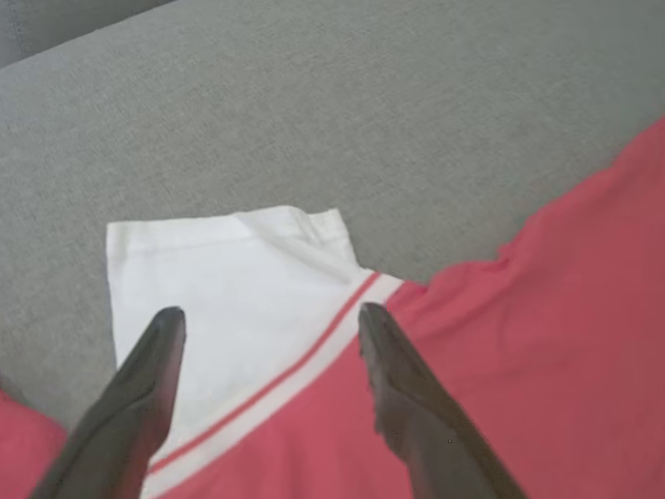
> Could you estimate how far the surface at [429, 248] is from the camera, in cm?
The depth is 25.4 cm.
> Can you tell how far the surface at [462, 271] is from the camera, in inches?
Roughly 9.4 in from the viewpoint.
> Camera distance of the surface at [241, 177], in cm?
About 24.9 cm from the camera.
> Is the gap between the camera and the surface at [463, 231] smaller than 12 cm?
no
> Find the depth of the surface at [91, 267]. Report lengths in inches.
Close to 8.4 in.
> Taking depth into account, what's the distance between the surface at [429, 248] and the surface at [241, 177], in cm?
They're about 11.0 cm apart.
